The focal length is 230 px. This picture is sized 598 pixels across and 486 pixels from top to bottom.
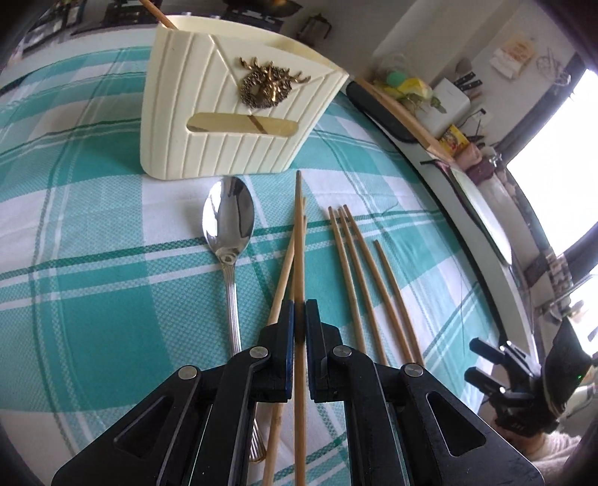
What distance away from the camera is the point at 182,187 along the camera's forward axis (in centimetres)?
17.5

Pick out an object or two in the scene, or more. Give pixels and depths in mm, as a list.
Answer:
- cream ribbed holder (209, 149): 164 mm

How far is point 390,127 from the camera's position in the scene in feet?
1.555

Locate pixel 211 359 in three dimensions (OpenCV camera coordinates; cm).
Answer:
(-5.2, 6.9, 12.3)

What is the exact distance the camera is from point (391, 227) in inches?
11.53

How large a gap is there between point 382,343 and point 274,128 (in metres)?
0.209

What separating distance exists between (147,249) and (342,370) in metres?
0.142

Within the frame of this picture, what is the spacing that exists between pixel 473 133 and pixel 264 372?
108.6 centimetres

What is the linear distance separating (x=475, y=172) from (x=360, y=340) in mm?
933

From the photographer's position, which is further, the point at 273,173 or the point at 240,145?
the point at 273,173

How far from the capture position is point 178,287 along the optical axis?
136 millimetres

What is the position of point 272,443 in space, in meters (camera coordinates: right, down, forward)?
(-0.015, 0.119, 0.103)

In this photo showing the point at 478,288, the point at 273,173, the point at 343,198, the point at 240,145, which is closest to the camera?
the point at 240,145

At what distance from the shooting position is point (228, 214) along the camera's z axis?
16.2 centimetres

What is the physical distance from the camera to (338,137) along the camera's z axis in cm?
36.5

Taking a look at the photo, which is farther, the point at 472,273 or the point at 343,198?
the point at 472,273

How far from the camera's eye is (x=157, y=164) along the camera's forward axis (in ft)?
0.500

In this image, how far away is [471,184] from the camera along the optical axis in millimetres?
571
